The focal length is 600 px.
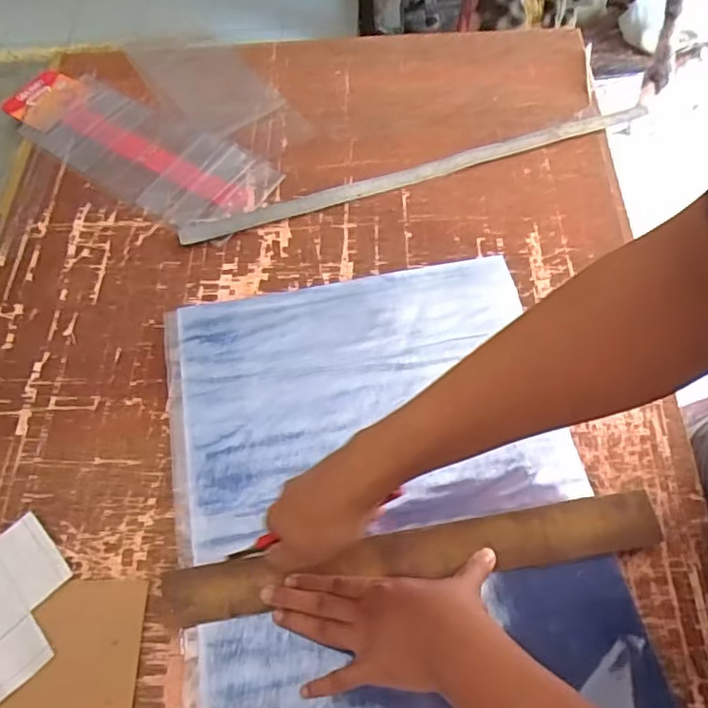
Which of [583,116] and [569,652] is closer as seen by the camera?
[569,652]

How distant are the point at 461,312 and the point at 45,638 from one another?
502 millimetres

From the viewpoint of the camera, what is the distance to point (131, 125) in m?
0.812

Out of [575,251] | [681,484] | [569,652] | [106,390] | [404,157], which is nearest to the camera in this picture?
[569,652]

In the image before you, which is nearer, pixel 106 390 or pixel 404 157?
pixel 106 390

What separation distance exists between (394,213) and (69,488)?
47.7 cm

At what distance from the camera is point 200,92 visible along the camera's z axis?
33.04 inches

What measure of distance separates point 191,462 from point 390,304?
0.875ft

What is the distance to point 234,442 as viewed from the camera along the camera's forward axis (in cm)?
58.7

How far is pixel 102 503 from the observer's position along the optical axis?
57.2cm

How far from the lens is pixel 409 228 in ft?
2.392

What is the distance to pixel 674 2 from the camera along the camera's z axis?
1.683 metres

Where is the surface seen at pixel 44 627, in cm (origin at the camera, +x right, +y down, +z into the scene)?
(-27.2, 24.0, 51.2)

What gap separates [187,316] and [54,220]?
25.8 centimetres

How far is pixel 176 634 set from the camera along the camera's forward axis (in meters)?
0.515

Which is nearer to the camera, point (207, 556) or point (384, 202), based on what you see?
point (207, 556)

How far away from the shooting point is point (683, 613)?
1.713 ft

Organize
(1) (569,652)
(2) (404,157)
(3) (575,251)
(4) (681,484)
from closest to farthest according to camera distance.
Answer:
(1) (569,652) → (4) (681,484) → (3) (575,251) → (2) (404,157)

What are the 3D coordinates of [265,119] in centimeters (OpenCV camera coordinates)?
(-12.1, -32.0, 82.4)

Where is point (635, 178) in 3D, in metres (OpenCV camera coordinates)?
(0.986, -0.617, 2.174)

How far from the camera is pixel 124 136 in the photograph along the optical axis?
80.3 cm

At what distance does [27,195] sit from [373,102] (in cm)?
47.8

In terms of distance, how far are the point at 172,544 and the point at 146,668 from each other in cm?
10.4
